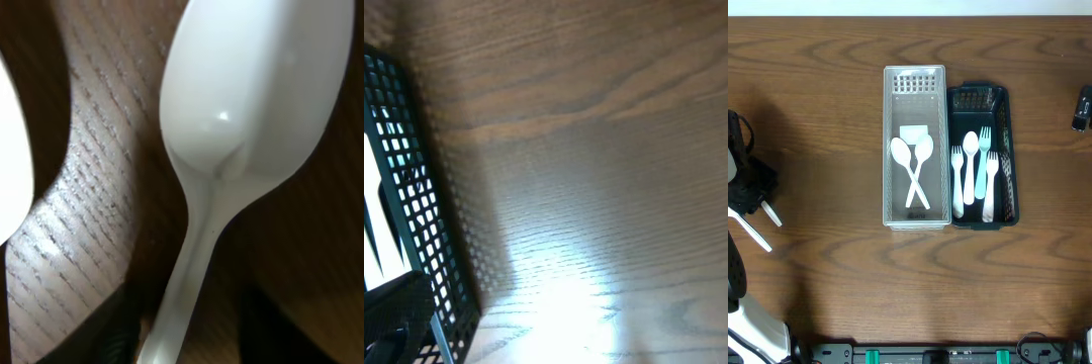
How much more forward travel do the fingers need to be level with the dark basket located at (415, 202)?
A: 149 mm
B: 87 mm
A
